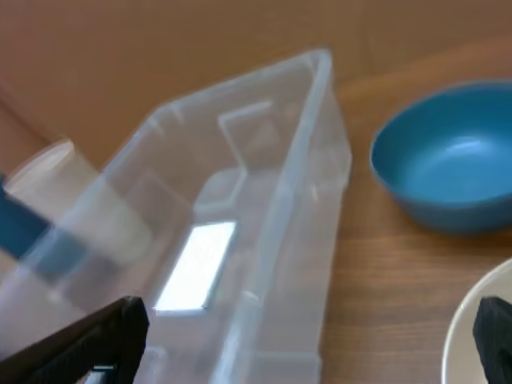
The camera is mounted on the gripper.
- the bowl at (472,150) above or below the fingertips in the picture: Above.
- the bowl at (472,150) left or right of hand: Right.
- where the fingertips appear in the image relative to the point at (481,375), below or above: Above.
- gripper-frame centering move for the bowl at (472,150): 17.6 centimeters right, then 4.4 centimeters down.
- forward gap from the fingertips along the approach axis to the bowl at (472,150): 28.4 centimeters.
